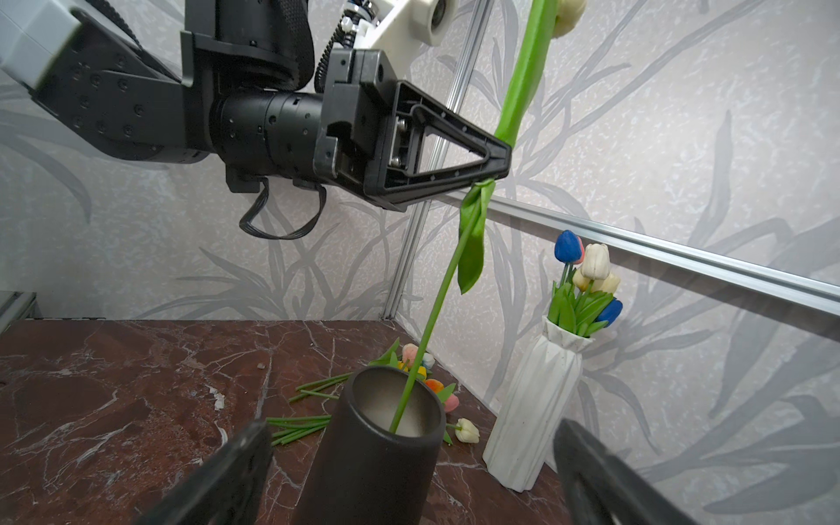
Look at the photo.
- Going left to right through the image, is the black vase located at (369, 480) the first of the white ribbed vase located at (544, 385) and the black vase located at (369, 480) you would count?
a) no
b) yes
- b) yes
- If a wipe transition reveals the image starting from the right edge, is the gripper revealed after or before the white ribbed vase located at (544, 385)?
a) before
b) after
- b) after
